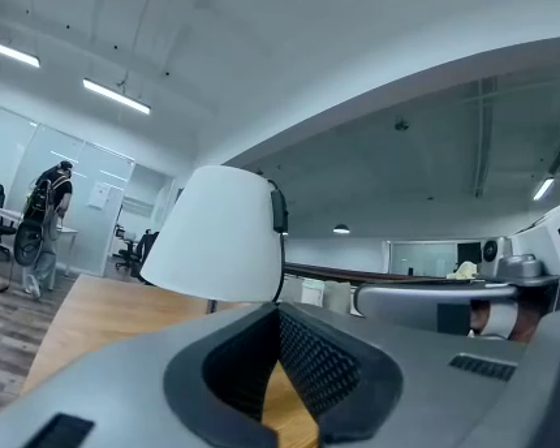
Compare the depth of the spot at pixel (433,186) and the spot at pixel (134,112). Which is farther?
The spot at pixel (433,186)
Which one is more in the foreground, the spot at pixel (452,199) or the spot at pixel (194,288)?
The spot at pixel (194,288)
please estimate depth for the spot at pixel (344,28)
Around 1.45 meters
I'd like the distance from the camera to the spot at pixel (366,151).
Around 3.10 meters
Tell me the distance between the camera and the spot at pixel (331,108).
Around 1.39 meters
